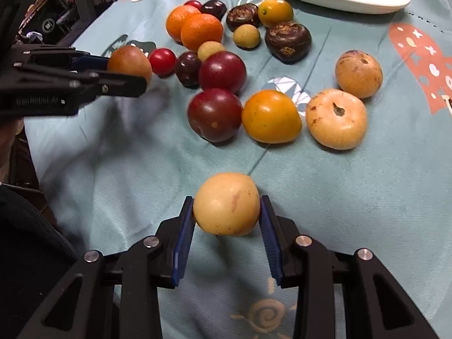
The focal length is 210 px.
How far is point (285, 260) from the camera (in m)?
0.07
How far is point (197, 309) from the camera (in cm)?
11.4
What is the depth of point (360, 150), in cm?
13.3
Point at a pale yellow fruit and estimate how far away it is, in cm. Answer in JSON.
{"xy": [227, 203], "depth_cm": 9.7}
